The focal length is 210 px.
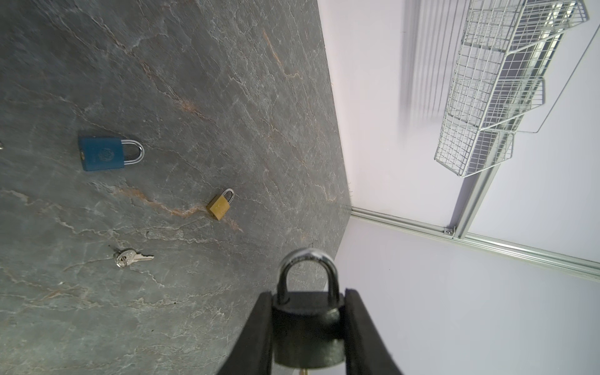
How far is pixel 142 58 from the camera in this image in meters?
0.192

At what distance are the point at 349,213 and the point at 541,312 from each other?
23.94 inches

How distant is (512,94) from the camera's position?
1.318 feet

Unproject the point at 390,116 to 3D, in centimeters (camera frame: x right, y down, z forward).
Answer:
(23.6, -17.5, 57.5)

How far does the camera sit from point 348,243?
0.853m

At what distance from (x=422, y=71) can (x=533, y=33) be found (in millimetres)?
170

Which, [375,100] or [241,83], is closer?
[241,83]

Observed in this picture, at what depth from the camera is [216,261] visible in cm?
30.1

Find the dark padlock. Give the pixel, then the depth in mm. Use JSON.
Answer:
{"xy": [307, 332], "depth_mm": 70}

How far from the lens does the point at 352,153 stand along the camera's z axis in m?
0.721

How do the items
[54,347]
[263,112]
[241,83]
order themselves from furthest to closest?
[263,112] > [241,83] > [54,347]

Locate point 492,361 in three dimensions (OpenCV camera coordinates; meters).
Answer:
(0.510, 0.448, 0.570)

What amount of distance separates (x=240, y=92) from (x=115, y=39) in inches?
5.37

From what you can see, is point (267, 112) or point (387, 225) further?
point (387, 225)

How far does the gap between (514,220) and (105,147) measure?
3.006 feet

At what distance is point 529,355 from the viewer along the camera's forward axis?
1.833ft

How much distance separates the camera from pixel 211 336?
0.313 m

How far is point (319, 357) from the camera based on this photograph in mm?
61
